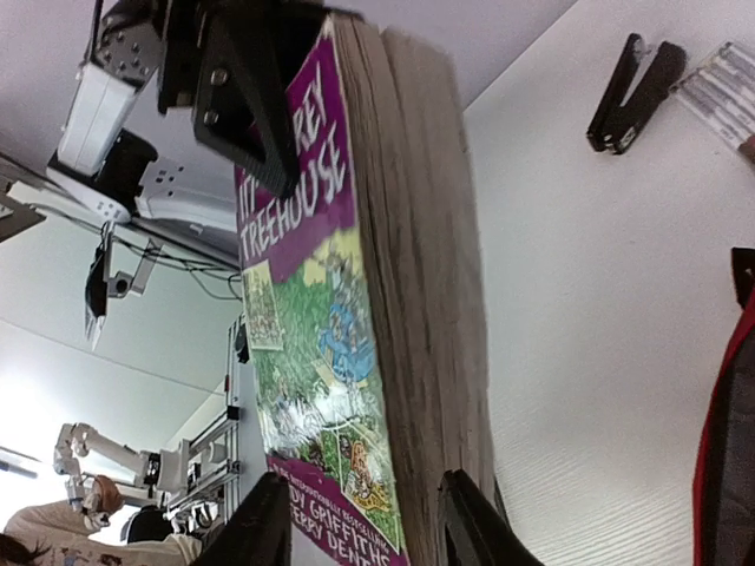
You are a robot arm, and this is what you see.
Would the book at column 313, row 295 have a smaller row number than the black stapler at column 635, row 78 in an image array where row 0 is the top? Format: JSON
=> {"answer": "no"}
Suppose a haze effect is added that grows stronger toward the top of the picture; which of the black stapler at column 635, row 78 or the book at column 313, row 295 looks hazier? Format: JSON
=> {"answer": "the black stapler"}
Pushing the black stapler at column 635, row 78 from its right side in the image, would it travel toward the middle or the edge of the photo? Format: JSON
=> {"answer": "the middle"}
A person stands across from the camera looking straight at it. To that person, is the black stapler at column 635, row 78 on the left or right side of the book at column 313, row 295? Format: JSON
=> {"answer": "left"}
